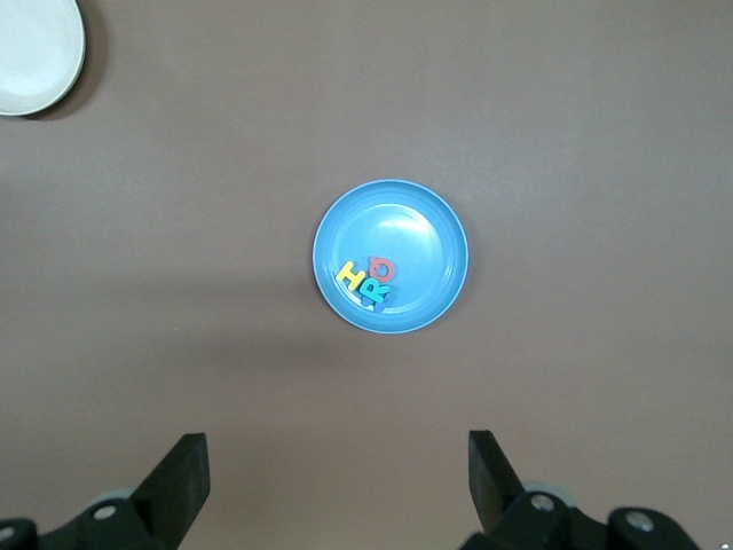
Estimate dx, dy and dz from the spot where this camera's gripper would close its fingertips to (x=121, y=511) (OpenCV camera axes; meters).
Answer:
(-0.048, -0.004, -0.060)

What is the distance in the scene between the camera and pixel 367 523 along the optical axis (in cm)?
63.6

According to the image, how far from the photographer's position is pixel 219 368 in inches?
24.24

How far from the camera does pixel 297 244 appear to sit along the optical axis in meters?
0.591

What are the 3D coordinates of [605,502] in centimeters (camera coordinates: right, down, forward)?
(33.2, 31.7, 61.8)

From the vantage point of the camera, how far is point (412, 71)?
560mm

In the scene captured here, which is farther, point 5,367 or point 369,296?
point 5,367

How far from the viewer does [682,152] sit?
1.831 feet

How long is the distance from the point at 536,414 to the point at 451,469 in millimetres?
141

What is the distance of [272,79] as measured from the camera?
0.568 meters

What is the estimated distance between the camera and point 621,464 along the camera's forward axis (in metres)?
0.610

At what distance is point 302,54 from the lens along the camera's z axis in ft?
1.847

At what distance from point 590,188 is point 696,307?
8.45 inches

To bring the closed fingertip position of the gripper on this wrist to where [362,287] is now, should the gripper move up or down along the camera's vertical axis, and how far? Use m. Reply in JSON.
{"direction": "up", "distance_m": 0.046}

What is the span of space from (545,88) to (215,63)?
16.66 inches

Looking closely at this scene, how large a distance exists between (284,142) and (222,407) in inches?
14.73

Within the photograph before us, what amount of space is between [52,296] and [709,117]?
2.958 feet

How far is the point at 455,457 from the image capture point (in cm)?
61.8

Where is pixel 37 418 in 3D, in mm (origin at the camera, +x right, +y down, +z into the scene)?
(-481, 206, 636)

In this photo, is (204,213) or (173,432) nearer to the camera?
(204,213)

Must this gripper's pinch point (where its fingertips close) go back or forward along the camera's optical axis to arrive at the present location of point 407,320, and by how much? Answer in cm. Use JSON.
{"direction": "forward", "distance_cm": 41.7}

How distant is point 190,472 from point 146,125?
1.873ft

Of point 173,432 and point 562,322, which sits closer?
point 562,322

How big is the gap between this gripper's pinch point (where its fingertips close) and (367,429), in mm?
480

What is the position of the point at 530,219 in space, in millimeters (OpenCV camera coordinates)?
(211, -75, 576)
